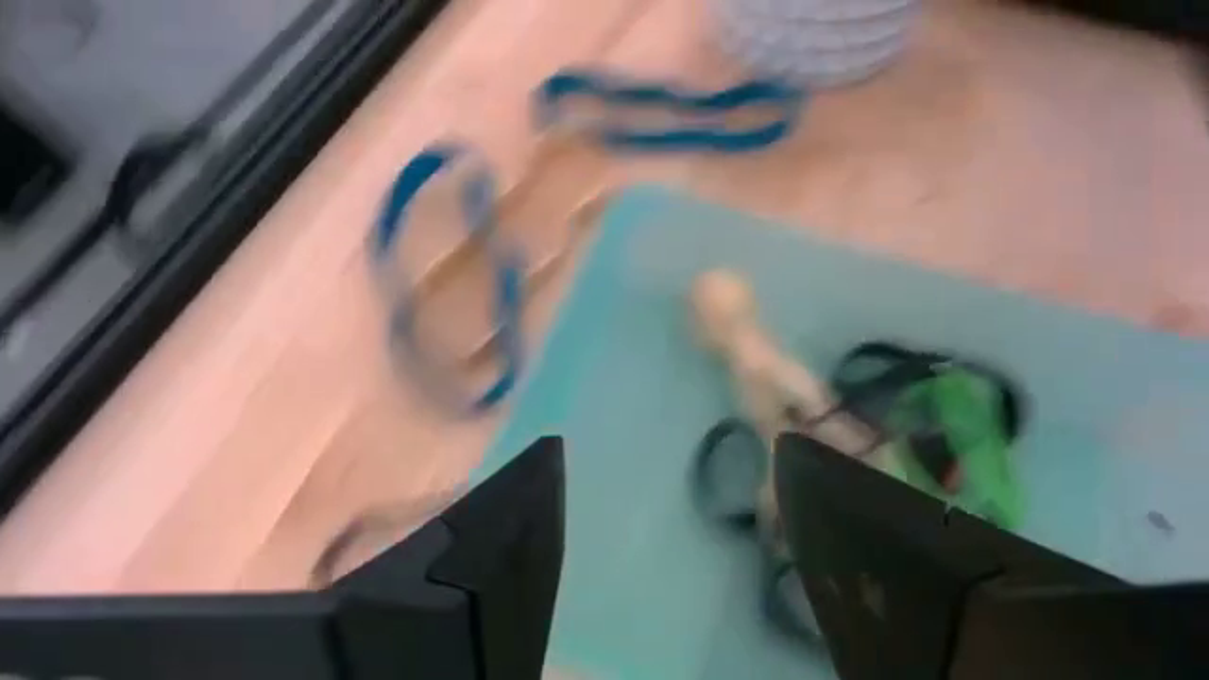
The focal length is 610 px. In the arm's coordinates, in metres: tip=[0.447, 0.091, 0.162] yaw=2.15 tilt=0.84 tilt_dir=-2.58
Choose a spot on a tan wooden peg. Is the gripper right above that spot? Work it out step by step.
Tan wooden peg: at (758, 369)
Where the gripper would land: (628, 576)
Error right in the picture ~ 0.055 m
Error up in the picture ~ 0.078 m
Picture right, in the arm's axes = (cos(yaw), sin(yaw)) = (cos(2.15), sin(2.15)) = (-0.547, 0.837)
Picture up, in the arm's axes = (-sin(yaw), cos(yaw)) = (-0.837, -0.547)
Move = error right * picture right + error up * picture up = 0.055 * (-0.547, 0.837) + 0.078 * (-0.837, -0.547) = (-0.095, 0.003) m
Goal = tip + move = (0.447, 0.091) + (-0.095, 0.003) = (0.352, 0.094) m
Distance to move = sqrt((-0.095)**2 + 0.003**2) = 0.095 m
Lined up (within 0.02 m)? 0.095 >= 0.02, so no
